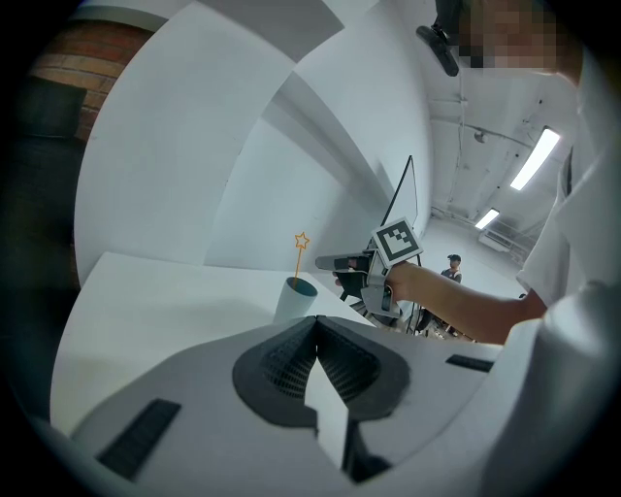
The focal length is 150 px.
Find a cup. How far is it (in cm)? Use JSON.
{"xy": [298, 294], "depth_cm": 28.3}
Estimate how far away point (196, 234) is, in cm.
34.6
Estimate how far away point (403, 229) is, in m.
0.208
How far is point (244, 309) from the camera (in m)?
0.323
